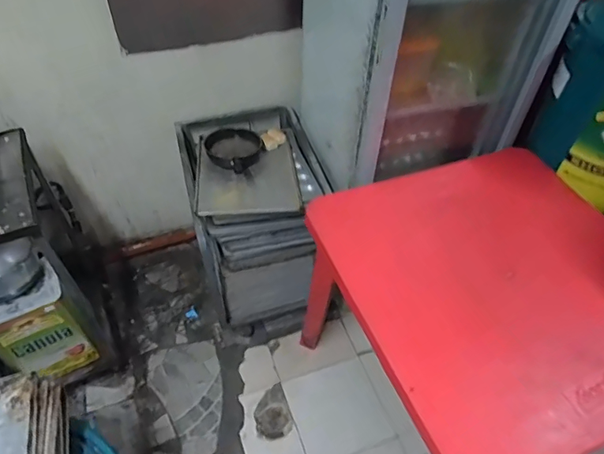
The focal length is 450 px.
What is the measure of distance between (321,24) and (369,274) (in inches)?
29.25

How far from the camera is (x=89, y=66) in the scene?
4.572 feet

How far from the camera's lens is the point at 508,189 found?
3.712 feet

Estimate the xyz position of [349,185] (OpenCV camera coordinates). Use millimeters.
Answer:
(143, -125, 1358)

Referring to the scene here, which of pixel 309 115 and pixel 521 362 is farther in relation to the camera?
pixel 309 115

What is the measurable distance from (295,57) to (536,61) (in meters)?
0.74

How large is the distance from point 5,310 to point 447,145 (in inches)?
54.71

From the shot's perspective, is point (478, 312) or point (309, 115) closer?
point (478, 312)

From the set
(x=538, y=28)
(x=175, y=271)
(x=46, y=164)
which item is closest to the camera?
(x=538, y=28)

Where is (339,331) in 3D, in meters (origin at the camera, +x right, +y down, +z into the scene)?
(0.142, 0.389, 1.681)

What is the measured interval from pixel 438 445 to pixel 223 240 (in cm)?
85.5

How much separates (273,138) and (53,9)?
74.1 cm

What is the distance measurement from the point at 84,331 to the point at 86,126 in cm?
67.1

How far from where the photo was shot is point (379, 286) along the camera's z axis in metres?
1.03

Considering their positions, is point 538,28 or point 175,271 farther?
point 175,271

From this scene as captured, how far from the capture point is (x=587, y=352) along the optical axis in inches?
36.13

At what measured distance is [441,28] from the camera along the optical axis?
1.21m

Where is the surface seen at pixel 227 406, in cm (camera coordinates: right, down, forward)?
(-24.4, 59.0, 148.0)

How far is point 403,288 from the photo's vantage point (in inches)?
41.43

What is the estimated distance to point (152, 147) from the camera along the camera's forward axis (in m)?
1.64

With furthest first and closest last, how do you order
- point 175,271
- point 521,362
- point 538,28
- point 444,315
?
point 175,271 > point 538,28 > point 444,315 > point 521,362

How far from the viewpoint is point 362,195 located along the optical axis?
1131 millimetres

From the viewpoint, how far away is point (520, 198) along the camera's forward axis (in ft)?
3.68
